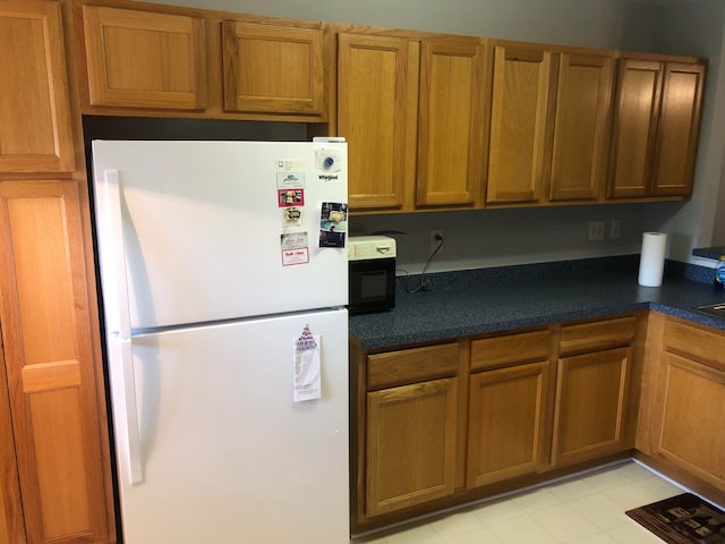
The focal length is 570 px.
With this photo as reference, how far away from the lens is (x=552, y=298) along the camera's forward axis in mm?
2748

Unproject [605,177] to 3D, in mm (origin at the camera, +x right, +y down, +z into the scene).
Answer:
(1225, -477, 2895)

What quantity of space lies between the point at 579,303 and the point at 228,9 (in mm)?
2000

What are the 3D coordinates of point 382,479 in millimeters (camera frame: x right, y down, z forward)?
(80, 840, 2318)

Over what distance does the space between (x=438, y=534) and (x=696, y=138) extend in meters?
2.41

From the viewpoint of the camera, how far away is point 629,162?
2934 mm

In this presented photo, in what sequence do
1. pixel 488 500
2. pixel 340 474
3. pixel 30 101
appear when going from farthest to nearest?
pixel 488 500
pixel 340 474
pixel 30 101

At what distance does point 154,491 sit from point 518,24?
2.63 meters

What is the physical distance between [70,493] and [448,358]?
1.48 meters

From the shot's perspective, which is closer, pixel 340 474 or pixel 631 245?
pixel 340 474

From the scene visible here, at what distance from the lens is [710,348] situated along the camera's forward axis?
2459mm

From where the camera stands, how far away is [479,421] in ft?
8.08

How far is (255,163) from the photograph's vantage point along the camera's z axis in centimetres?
179

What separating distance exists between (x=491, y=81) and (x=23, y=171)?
6.10ft

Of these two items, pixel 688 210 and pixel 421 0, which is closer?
pixel 421 0

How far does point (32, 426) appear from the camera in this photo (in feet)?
6.40

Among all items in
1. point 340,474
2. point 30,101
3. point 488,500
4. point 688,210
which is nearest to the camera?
point 30,101

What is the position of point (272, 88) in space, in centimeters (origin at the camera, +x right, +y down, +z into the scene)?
(-33, -67, 211)

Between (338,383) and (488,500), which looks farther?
(488,500)

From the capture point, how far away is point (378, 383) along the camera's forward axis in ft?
7.29

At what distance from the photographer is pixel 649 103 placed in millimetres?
2906

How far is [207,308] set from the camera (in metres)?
1.81

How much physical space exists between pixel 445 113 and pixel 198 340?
1413 mm
